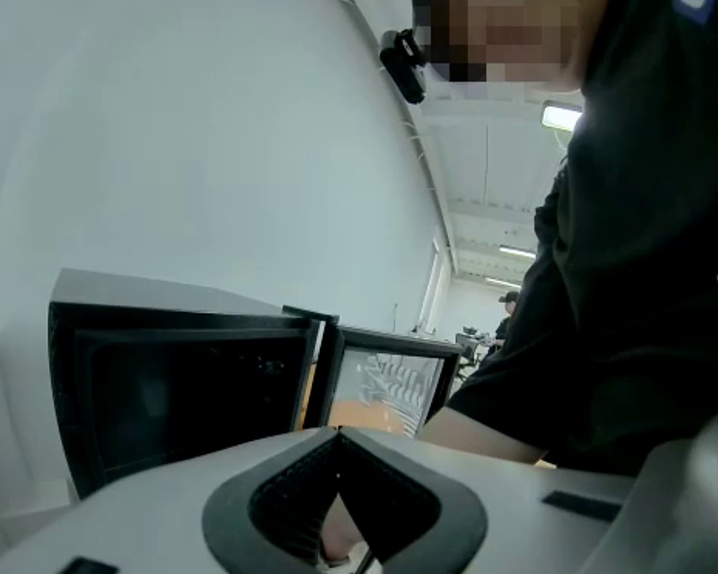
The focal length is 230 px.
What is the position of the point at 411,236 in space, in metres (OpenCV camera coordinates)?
(0.623, -0.596, 2.744)

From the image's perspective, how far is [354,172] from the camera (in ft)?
4.856

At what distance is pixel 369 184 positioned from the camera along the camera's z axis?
5.516 feet

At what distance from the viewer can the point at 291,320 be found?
1.191ft

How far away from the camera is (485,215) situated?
11.658 ft

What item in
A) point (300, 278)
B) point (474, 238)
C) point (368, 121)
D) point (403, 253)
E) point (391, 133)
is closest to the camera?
point (300, 278)

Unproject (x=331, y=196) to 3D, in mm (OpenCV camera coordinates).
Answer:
(-154, -528, 1313)

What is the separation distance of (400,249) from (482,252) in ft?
9.671

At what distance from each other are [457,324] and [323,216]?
15.170ft

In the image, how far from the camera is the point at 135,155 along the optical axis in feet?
1.475

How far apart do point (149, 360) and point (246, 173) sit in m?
0.755

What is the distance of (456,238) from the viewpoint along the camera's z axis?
15.855ft

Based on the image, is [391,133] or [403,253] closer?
[391,133]

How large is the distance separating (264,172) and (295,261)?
0.454 m

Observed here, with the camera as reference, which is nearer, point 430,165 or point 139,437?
point 139,437

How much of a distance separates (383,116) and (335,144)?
790 mm

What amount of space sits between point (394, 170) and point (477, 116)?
0.903 metres

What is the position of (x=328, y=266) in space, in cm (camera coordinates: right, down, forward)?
(-18.6, -12.9, 140.9)

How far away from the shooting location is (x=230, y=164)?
29.26 inches

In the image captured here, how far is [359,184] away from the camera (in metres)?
1.560

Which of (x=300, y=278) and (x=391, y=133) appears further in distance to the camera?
(x=391, y=133)

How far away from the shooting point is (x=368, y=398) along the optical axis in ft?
1.619

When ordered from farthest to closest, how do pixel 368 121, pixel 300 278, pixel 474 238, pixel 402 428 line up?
pixel 474 238 → pixel 368 121 → pixel 300 278 → pixel 402 428
